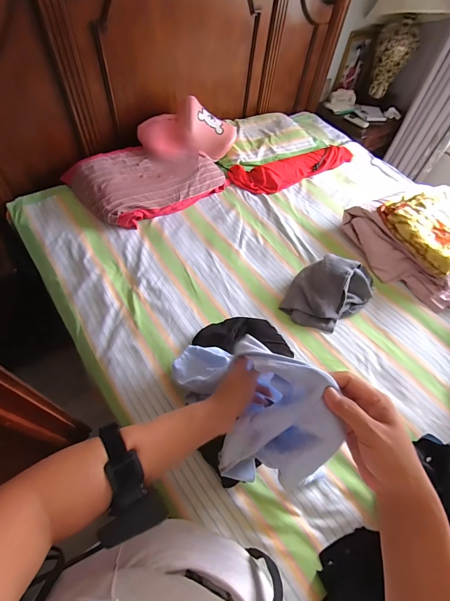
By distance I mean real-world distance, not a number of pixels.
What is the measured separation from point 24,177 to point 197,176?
0.690m

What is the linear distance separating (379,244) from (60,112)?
1.350 meters

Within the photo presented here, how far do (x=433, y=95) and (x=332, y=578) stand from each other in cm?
237.9

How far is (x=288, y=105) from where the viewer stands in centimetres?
175.2

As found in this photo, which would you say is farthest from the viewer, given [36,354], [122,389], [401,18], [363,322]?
[401,18]

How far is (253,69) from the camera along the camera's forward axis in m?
1.461

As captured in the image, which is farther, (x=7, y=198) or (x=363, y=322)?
(x=7, y=198)

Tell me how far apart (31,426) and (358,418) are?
2.146 feet

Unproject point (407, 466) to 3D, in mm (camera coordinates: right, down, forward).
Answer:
(170, 154, 272)

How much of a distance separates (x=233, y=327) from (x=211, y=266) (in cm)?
27.4

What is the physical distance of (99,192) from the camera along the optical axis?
1106mm

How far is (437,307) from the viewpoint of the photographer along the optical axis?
1048mm

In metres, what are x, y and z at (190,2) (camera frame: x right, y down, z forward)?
(-0.130, -1.138, 1.117)

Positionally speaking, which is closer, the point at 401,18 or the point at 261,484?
the point at 261,484

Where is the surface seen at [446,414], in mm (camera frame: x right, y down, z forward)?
(626, 322, 826)

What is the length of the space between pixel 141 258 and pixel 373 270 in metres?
0.888

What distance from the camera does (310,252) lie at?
3.787ft

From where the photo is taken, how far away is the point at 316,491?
27.55 inches

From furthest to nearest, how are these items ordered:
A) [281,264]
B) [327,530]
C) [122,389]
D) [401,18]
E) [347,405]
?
1. [401,18]
2. [281,264]
3. [122,389]
4. [327,530]
5. [347,405]

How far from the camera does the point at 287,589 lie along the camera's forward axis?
1.995 feet

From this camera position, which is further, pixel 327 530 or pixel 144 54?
pixel 144 54

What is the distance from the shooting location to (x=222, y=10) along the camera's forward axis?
1188 millimetres

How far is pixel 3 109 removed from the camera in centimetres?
100.7
